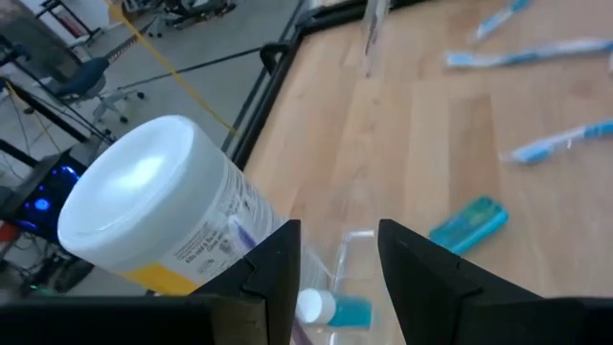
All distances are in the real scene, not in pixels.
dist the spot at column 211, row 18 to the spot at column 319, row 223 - 441.0 centimetres.
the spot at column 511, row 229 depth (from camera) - 28.2 centimetres.
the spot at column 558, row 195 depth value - 28.3 centimetres.
